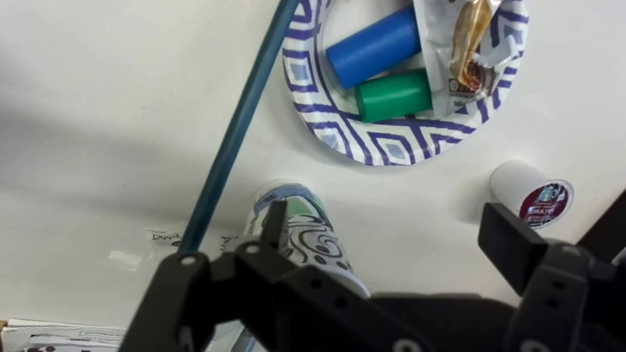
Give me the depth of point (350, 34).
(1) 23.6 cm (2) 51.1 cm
(1)

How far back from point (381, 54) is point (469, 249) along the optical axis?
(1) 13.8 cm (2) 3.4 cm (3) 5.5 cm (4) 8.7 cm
(1)

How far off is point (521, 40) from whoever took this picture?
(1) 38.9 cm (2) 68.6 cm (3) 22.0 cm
(3)

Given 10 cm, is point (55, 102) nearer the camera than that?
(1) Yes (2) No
(2)

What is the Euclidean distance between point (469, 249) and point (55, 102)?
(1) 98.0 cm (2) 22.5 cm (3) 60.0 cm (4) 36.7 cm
(4)

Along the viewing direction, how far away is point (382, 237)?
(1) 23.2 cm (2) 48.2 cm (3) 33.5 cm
(3)

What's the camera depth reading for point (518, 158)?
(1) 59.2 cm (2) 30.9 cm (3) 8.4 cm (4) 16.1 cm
(2)

